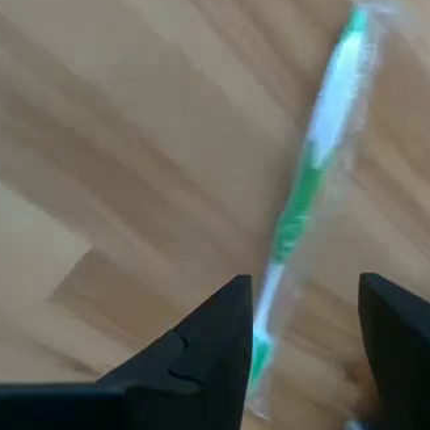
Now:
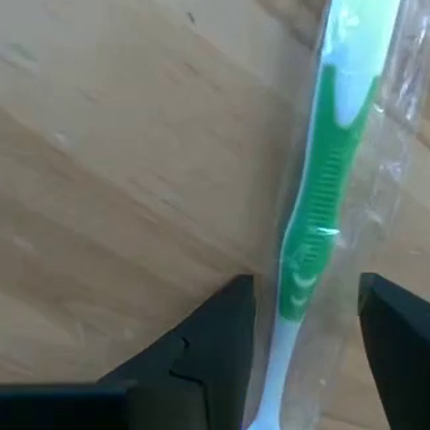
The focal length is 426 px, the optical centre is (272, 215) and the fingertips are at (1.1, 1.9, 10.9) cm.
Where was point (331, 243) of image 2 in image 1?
[304, 223]
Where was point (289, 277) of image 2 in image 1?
[280, 240]
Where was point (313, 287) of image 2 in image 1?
[292, 247]
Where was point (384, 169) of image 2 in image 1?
[330, 189]
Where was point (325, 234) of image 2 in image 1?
[302, 218]
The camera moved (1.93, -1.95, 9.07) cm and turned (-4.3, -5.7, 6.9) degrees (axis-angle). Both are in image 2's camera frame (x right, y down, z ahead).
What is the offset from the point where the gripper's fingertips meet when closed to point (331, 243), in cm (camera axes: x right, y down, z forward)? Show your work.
In image 1: (304, 223)
Lens distortion: small
With the camera's turn undone = (304, 223) rotated by (4.3, 5.7, -6.9) degrees = (346, 184)
Shift in y = 184 - 243 = -59 px
Pixels from centre = 184 - 215 = -31 px
Depth = (focal length * move down - pixels from centre * move ahead) / shift = (426 * (-1.95) - (-31) * 9.07) / (-59) = (-830.7 - (-281.17)) / (-59) = -549.53 / (-59) = 9.3 cm
Right of the camera = (x - centre x) * depth / focal length = (331 - 272) * 9.3 / 426 = 1.3 cm
Down from the camera = (y - centre y) * depth / focal length = (243 - 215) * 9.3 / 426 = 0.6 cm
From the fingertips = (right, down, depth) - fingertips = (1.3, 0.6, 9.3) - (1.1, 1.9, 10.9) = (0.2, -1.3, -1.6) cm
Between the fingers? maybe
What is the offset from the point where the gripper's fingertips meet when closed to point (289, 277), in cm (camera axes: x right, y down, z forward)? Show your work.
In image 1: (280, 240)
Lens distortion: small
With the camera's turn undone = (280, 240) rotated by (4.3, 5.7, -6.9) degrees = (324, 204)
Shift in y = 204 - 277 = -73 px
Pixels from centre = 204 - 215 = -11 px
Depth = (focal length * move down - pixels from centre * move ahead) / shift = (426 * (-1.95) - (-11) * 9.07) / (-73) = (-830.7 - (-99.77)) / (-73) = -730.93 / (-73) = 10.0 cm
Right of the camera = (x - centre x) * depth / focal length = (289 - 272) * 10.0 / 426 = 0.4 cm
Down from the camera = (y - centre y) * depth / focal length = (277 - 215) * 10.0 / 426 = 1.5 cm
From the fingertips = (right, down, depth) - fingertips = (0.4, 1.5, 10.0) - (1.1, 1.9, 10.9) = (-0.7, -0.4, -0.9) cm
Between the fingers? yes
